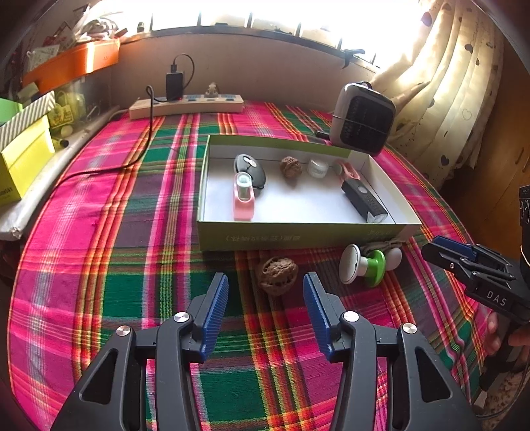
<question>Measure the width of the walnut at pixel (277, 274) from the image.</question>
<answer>The walnut at pixel (277, 274): about 3.0 centimeters.</answer>
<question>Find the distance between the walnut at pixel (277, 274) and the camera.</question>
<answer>13.2 centimeters, roughly.</answer>
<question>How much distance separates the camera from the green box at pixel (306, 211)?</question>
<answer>That's 21.3 centimeters.</answer>
